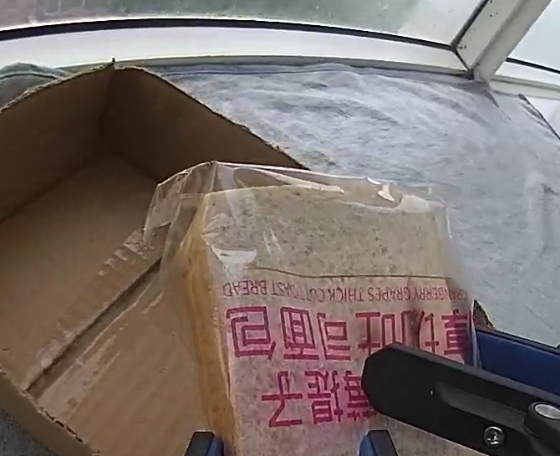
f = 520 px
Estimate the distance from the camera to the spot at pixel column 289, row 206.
Approx. 14.2 cm.
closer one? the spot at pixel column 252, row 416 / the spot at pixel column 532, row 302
The spot at pixel column 252, row 416.
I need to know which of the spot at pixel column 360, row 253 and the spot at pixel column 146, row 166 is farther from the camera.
The spot at pixel column 146, row 166.
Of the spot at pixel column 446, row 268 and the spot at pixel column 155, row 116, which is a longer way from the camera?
The spot at pixel column 155, row 116.
